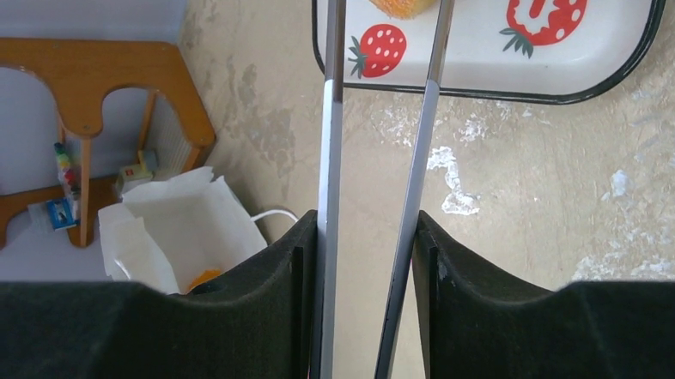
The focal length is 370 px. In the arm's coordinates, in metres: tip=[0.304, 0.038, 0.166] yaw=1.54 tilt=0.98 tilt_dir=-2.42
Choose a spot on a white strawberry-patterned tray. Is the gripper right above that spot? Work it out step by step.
White strawberry-patterned tray: pixel (555, 27)
Spot straight below the gripper: (526, 162)
Error right in the image ≈ 0.012 m
Error up in the image ≈ 0.085 m
Image right, in the arm's axes = (cos(yaw), sin(yaw)) = (cos(1.54), sin(1.54)) = (0.031, 1.000)
Image up, in the arm's axes = (-sin(yaw), cos(yaw)) = (-1.000, 0.031)
Move = error right · image right + error up · image up = 0.012 · (0.031, 1.000) + 0.085 · (-1.000, 0.031) = (-0.085, 0.015) m
Goal = tip + move = (0.304, 0.038) + (-0.085, 0.015) = (0.219, 0.053) m
Length of the move = √((-0.085)² + 0.015²) = 0.086 m
Lined up (within 0.02 m)? 0.086 ≥ 0.02, so no
